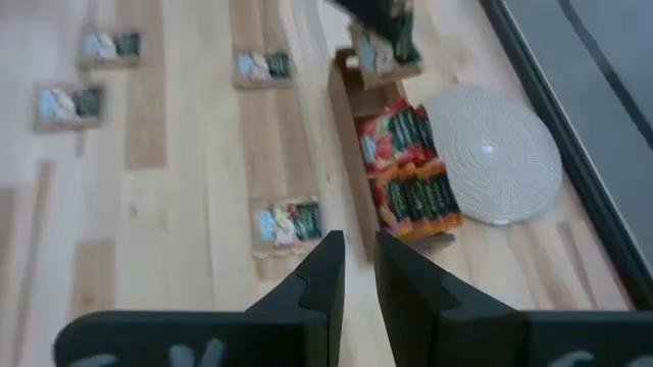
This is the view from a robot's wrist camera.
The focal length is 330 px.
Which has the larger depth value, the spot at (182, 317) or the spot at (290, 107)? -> the spot at (290, 107)
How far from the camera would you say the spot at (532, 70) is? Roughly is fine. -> about 46 cm
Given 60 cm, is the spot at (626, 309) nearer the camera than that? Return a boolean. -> true
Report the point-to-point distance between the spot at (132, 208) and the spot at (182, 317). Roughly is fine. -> about 37 cm
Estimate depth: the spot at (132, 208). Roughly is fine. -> about 35 cm
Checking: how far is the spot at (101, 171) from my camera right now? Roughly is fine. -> about 37 cm
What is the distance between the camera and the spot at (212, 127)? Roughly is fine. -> about 40 cm
